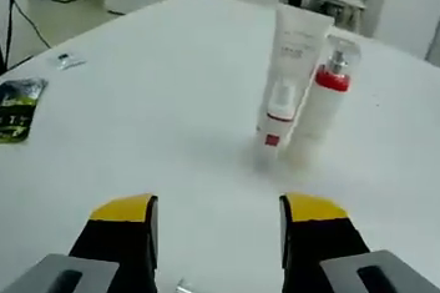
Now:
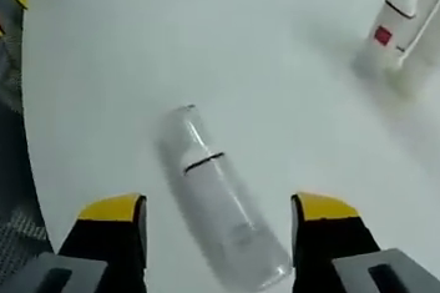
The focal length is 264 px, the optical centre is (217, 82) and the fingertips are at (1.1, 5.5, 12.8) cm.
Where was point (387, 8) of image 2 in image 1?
[269, 119]
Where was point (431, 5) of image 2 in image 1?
[301, 97]
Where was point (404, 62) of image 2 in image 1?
[291, 142]
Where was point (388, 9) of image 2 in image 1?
[270, 120]
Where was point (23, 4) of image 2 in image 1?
out of view
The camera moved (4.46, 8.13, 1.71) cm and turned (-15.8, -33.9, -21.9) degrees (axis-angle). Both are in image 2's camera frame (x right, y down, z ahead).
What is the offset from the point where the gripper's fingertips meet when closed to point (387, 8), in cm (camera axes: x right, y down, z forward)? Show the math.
Match in image 1: (269, 119)
Lens distortion: too large to triangulate
Depth by eye ≈ 18.2 cm
Right of the camera ≈ 14.2 cm
Down from the camera ≈ -6.2 cm
From the fingertips = (right, down, depth) - fingertips = (14.2, -6.2, 18.2) - (1.1, 5.5, 12.8) = (13.1, -11.7, 5.4) cm
Would the fingertips close on that exact spot? no
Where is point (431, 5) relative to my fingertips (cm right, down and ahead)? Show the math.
Match in image 1: (301, 97)
Lens distortion: too large to triangulate
Depth by eye ≈ 16.8 cm
Right of the camera ≈ 18.8 cm
Down from the camera ≈ -6.8 cm
From the fingertips = (right, down, depth) - fingertips = (18.8, -6.8, 16.8) - (1.1, 5.5, 12.8) = (17.7, -12.3, 4.0) cm
Would the fingertips close on that exact spot? no
